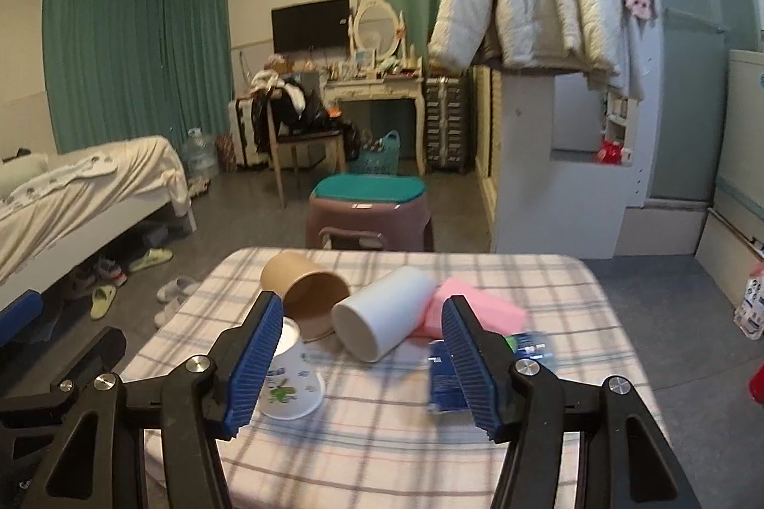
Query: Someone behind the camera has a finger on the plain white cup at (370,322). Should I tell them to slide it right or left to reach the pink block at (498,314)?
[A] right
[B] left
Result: [A]
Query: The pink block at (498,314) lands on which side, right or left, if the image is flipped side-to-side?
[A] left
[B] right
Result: [A]
